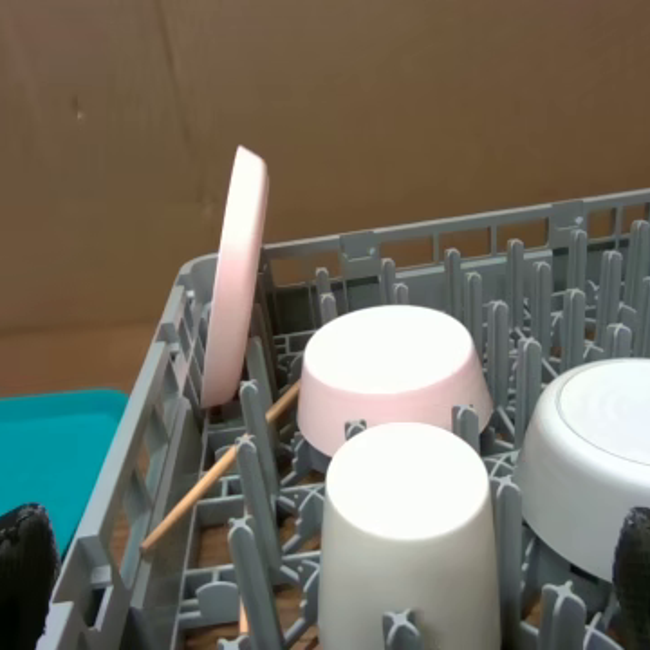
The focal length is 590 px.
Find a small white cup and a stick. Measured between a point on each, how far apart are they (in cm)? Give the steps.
Small white cup: pixel (407, 522), depth ≈ 18.7 cm
Stick: pixel (287, 398), depth ≈ 38.0 cm
Gap across the image ≈ 5.5 cm
Depth gap = 38.0 - 18.7 = 19.3 cm
Total distance = √(gap across the image² + depth gap²) = √(5.5² + 19.3²) = 20.1 cm
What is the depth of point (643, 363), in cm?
28.3
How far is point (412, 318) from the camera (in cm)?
36.3
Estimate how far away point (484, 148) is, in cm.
56.6
